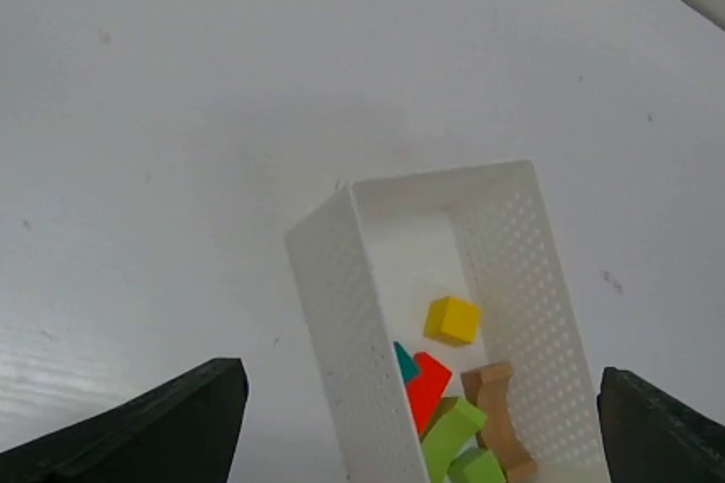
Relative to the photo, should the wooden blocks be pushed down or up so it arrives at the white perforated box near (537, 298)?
Up.
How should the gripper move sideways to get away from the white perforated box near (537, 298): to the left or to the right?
Left.
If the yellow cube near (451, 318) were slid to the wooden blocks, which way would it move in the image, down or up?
Down.
